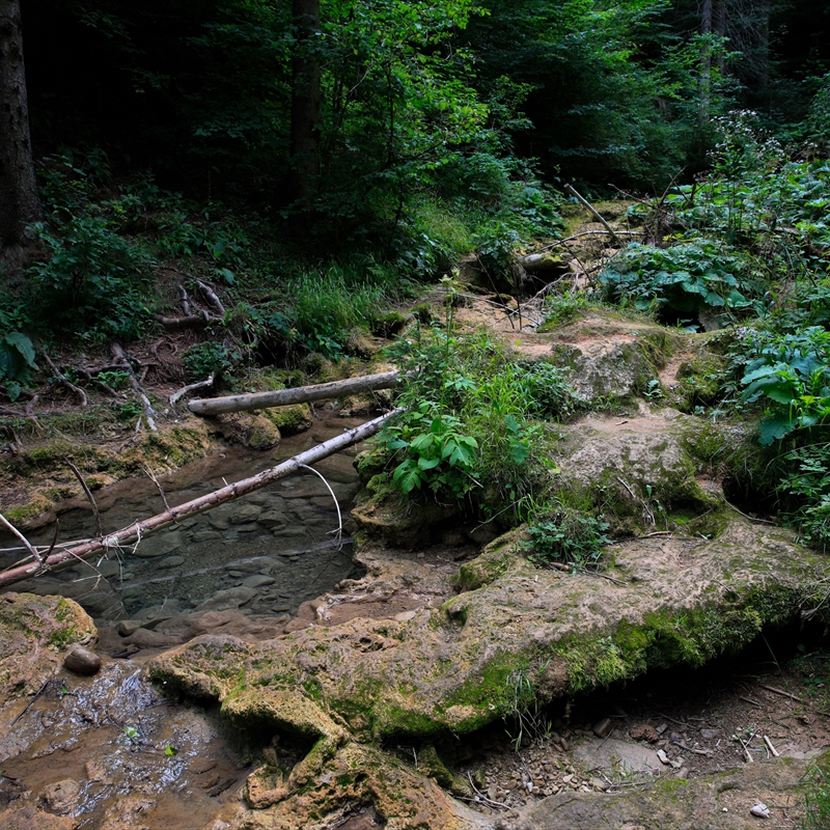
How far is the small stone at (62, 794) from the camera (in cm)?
258.0
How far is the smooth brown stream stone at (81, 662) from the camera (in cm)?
328.9
